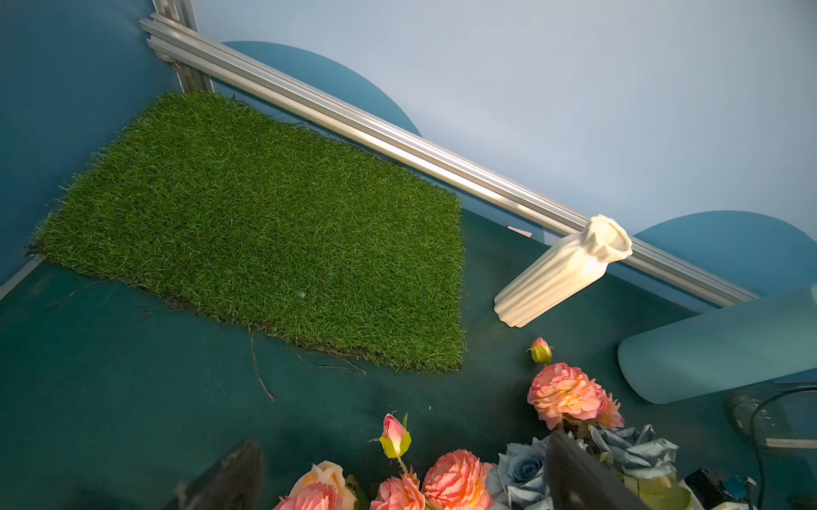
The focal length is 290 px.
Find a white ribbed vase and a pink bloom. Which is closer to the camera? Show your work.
White ribbed vase: at (571, 264), depth ≈ 30.2 cm
Pink bloom: at (455, 479), depth ≈ 25.5 cm
Depths: 25.5 < 30.2
Closer to the camera: pink bloom
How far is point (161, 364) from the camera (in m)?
0.28
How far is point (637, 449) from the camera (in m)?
0.27
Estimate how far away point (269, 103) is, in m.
0.45
